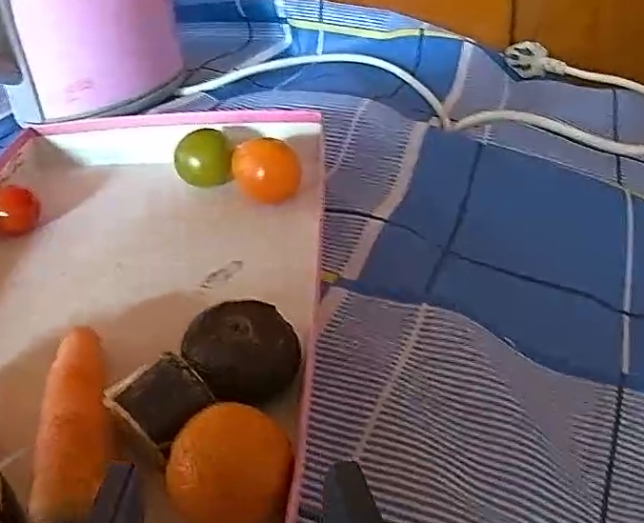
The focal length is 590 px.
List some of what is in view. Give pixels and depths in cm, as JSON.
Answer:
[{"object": "carrot", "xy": [72, 422], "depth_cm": 16.6}]

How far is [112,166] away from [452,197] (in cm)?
20.2

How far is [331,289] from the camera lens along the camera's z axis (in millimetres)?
262

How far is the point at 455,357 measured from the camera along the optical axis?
9.19 inches

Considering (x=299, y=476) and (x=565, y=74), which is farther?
(x=565, y=74)

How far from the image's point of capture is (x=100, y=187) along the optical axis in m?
0.326

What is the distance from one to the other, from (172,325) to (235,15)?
380 millimetres

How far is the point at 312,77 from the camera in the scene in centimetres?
43.0

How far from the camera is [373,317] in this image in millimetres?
249

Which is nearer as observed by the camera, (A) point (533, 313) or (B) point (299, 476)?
(B) point (299, 476)

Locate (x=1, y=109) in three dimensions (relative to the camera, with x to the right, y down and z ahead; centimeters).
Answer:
(-27.8, -14.3, 45.3)

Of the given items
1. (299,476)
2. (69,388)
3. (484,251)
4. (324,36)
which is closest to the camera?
(299,476)

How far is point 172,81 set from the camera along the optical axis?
1.375ft

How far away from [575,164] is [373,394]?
0.730ft

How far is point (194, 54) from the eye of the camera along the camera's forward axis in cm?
49.5

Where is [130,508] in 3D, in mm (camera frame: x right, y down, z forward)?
(-34, 45, 97)

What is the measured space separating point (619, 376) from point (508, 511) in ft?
0.295

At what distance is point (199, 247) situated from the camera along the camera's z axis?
0.915 feet
